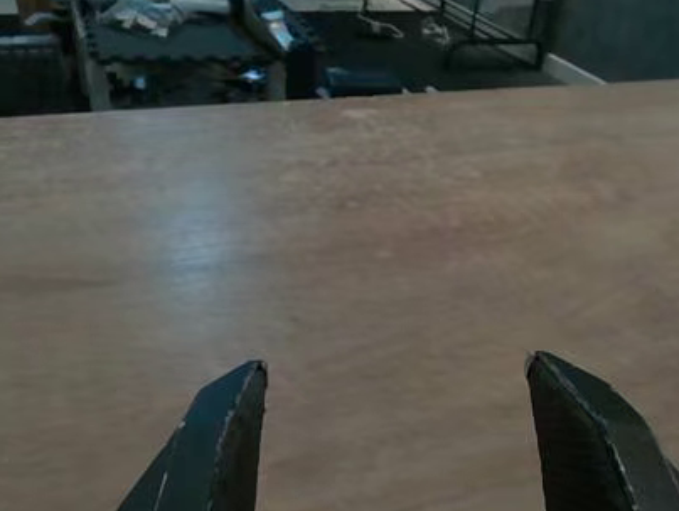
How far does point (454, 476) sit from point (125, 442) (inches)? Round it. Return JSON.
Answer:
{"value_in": 5}
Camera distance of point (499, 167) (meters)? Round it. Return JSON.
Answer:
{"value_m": 0.46}
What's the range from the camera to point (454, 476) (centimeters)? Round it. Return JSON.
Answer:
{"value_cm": 24}
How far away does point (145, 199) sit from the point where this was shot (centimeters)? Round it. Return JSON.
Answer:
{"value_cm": 39}
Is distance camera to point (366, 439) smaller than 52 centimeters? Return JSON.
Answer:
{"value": true}
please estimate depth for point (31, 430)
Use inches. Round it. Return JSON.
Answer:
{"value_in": 10}
